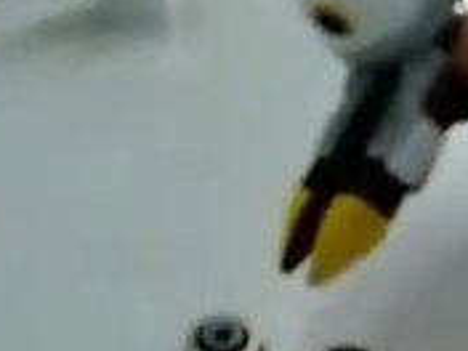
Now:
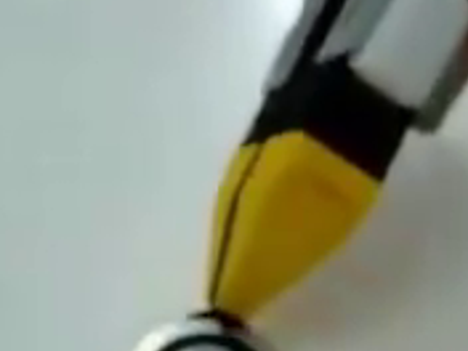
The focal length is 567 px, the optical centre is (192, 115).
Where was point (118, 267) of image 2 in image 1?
[205, 288]
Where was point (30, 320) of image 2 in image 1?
[159, 309]
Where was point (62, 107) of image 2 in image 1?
[182, 200]
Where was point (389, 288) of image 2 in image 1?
[340, 309]
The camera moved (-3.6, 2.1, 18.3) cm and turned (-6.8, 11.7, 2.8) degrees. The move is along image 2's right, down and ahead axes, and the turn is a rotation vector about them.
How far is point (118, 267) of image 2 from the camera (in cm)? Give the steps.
Match in image 1: (205, 288)
Lens distortion: too large to triangulate
Estimated depth ≈ 17.8 cm
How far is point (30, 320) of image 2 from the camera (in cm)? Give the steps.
Match in image 1: (159, 309)
Lens distortion: too large to triangulate
Estimated depth ≈ 16.0 cm
